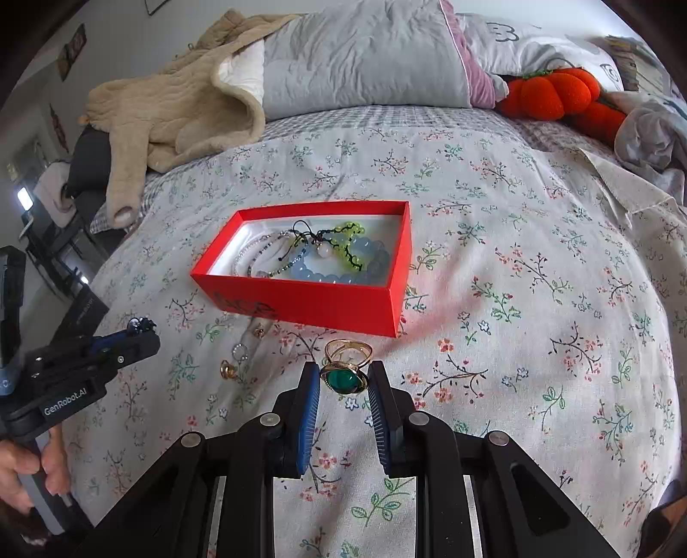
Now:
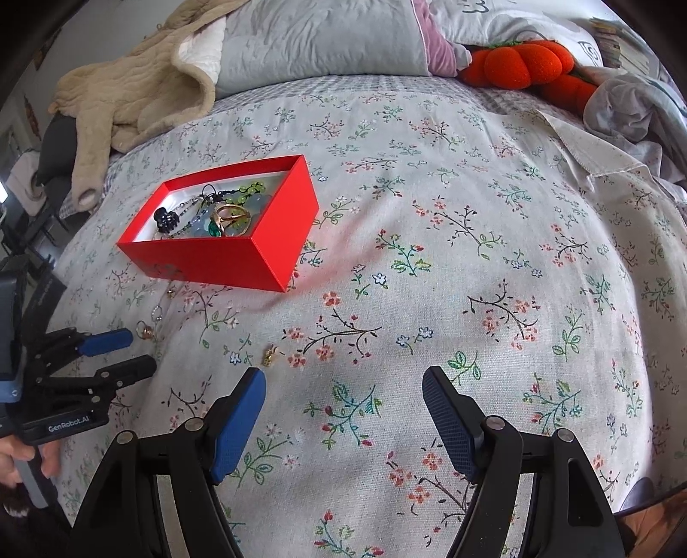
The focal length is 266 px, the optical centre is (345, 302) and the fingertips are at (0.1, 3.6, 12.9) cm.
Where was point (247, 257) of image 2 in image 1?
[370, 306]
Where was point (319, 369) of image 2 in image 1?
[439, 411]
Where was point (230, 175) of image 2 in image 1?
[322, 213]
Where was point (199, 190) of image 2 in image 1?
[285, 225]
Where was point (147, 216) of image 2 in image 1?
[222, 248]
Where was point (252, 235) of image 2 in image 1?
[388, 286]
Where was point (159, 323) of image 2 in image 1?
[244, 363]
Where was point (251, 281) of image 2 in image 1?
[360, 326]
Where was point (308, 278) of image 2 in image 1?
[417, 324]
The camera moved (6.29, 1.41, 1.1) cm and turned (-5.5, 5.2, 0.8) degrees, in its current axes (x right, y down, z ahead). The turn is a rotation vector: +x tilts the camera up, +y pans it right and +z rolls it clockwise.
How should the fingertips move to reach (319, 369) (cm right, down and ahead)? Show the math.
Same point in image 1: (439, 411)
Lens distortion: too large to triangulate
Depth ≈ 15.3 cm
Right of the camera = (x - centre x) · depth / focal length = (319 - 345) · 15.3 / 266 = -1.5 cm
Down from the camera = (y - centre y) · depth / focal length = (369 - 302) · 15.3 / 266 = 3.9 cm
From the fingertips = (right, down, depth) - fingertips = (-1.5, 3.9, 15.3) - (0.1, 3.6, 12.9) = (-1.6, 0.3, 2.4) cm
Between the fingers? no
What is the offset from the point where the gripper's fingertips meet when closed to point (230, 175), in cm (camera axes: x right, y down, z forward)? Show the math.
Same point in image 1: (322, 213)
Lens distortion: too large to triangulate
Depth ≈ 20.5 cm
Right of the camera ≈ -10.4 cm
Down from the camera ≈ -11.5 cm
From the fingertips = (right, down, depth) - fingertips = (-10.4, -11.5, 20.5) - (0.1, 3.6, 12.9) = (-10.5, -15.1, 7.6) cm
Between the fingers? no
